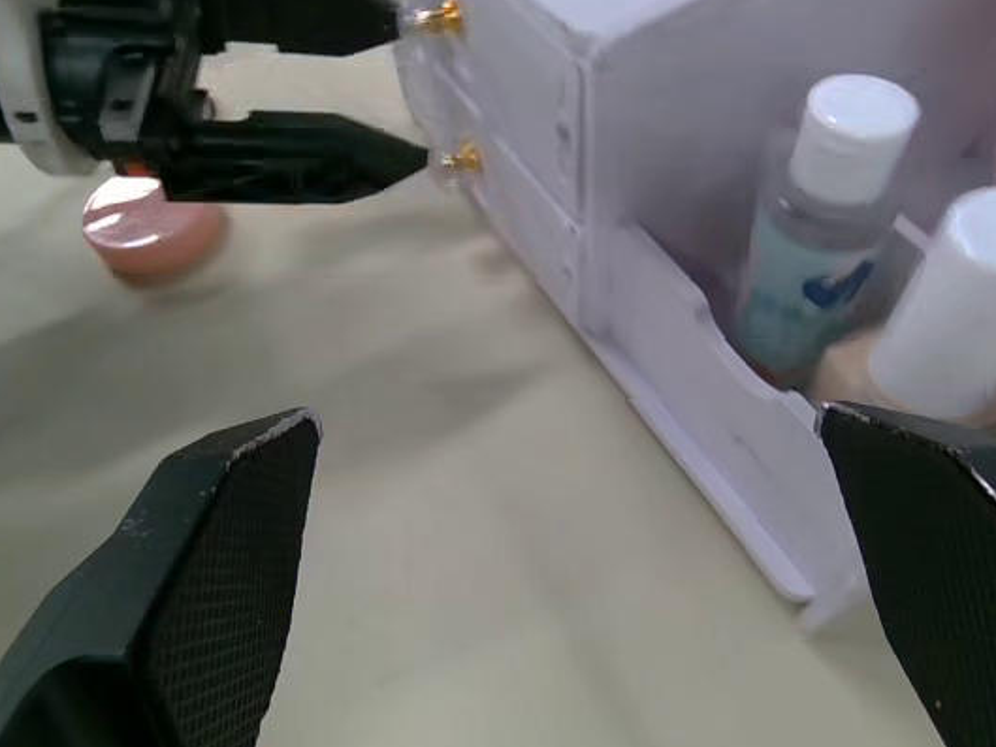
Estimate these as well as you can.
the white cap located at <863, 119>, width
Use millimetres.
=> Probably around 22 mm.
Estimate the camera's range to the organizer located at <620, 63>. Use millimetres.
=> The camera is 168 mm from the organizer located at <620, 63>.
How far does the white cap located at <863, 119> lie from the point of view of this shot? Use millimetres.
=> Somewhere near 149 mm.
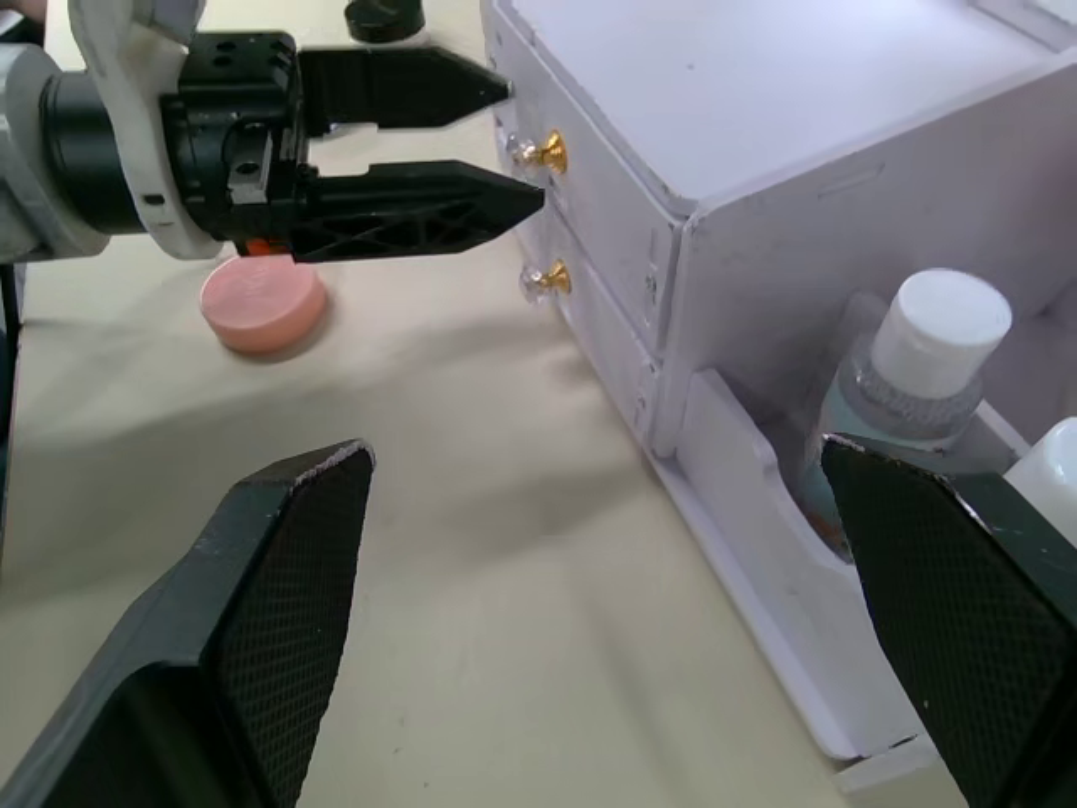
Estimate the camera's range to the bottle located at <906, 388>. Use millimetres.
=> The camera is 146 mm from the bottle located at <906, 388>.
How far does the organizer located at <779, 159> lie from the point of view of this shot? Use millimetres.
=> Somewhere near 150 mm.
